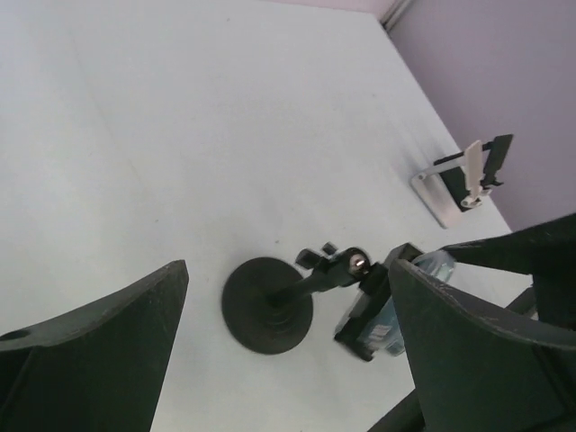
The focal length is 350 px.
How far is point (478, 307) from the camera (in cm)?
9.0
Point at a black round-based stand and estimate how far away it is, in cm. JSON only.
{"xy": [268, 328], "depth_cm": 39.3}
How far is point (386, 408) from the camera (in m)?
0.432
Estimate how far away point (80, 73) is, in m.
0.432
